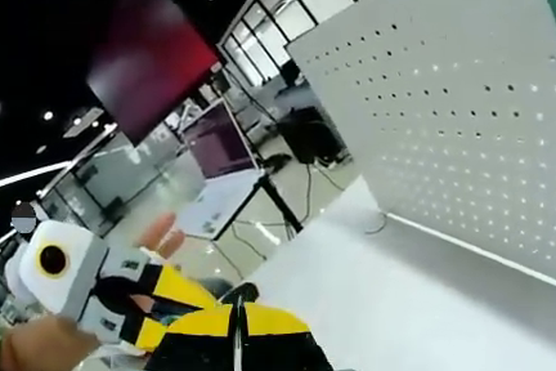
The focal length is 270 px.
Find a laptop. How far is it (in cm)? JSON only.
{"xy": [213, 135], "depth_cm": 87.7}
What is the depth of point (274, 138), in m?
4.455
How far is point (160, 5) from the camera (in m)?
0.522
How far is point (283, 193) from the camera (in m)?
2.746
